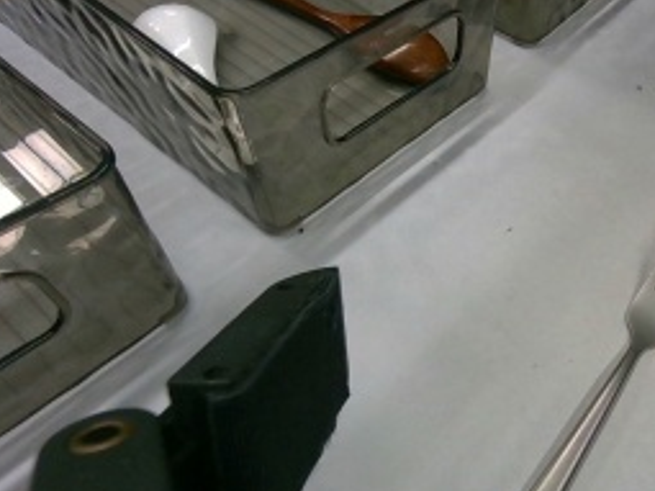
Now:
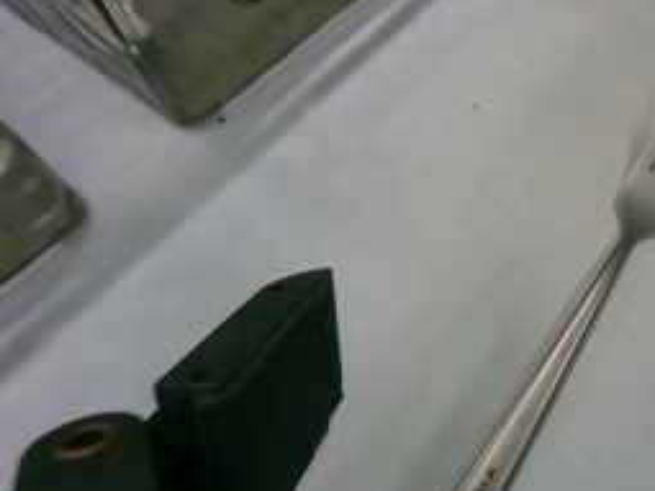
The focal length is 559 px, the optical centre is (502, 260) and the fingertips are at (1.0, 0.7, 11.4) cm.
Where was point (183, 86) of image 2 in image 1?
[276, 202]
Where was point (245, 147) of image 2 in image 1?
[318, 253]
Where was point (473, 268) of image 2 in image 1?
[503, 366]
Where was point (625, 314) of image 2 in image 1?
[633, 413]
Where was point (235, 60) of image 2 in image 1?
[318, 183]
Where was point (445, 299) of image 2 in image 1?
[479, 391]
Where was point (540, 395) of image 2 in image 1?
[558, 479]
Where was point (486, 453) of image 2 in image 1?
out of view
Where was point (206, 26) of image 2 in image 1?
[302, 158]
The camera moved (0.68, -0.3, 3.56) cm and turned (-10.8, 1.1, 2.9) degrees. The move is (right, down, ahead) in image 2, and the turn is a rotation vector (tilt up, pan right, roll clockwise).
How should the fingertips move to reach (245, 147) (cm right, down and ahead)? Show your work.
Same point in image 1: (318, 253)
Lens distortion: small
Corrected for the turn = (318, 253) rotated by (10.8, -1.1, -2.9) degrees = (300, 156)
Parallax in x = 300 − 245 = 55 px
Pixels from centre = 300 − 502 = -202 px
Depth = (focal length × move right − pixels from centre × move ahead) / parallax = (559 × 0.68 − (-202) × 3.56) / 55 = (380.12 − (-719.12)) / 55 = 1099.24 / 55 = 20.0 cm
Right of the camera = (x − centre x) × depth / focal length = (245 − 502) × 20.0 / 559 = -9.2 cm
Down from the camera = (y − centre y) × depth / focal length = (147 − 260) × 20.0 / 559 = -4.0 cm
From the fingertips = (right, down, depth) − fingertips = (-9.2, -4.0, 20.0) − (1.0, 0.7, 11.4) = (-10.2, -4.7, 8.6) cm
Is that point where the fingertips would close? no
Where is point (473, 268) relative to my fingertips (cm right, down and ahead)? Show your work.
Same point in image 1: (503, 366)
Lens distortion: small
Corrected for the turn = (503, 366) rotated by (10.8, -1.1, -2.9) degrees = (495, 260)
Parallax in x = 495 − 473 = 22 px
Pixels from centre = 495 − 502 = -7 px
Depth = (focal length × move right − pixels from centre × move ahead) / parallax = (559 × 0.68 − (-7) × 3.56) / 22 = (380.12 − (-24.92)) / 22 = 405.04 / 22 = 18.4 cm
Right of the camera = (x − centre x) × depth / focal length = (473 − 502) × 18.4 / 559 = -1.0 cm
Down from the camera = (y − centre y) × depth / focal length = (268 − 260) × 18.4 / 559 = 0.3 cm
From the fingertips = (right, down, depth) − fingertips = (-1.0, 0.3, 18.4) − (1.0, 0.7, 11.4) = (-2.0, -0.4, 7.0) cm
Is that point where the fingertips would close? no
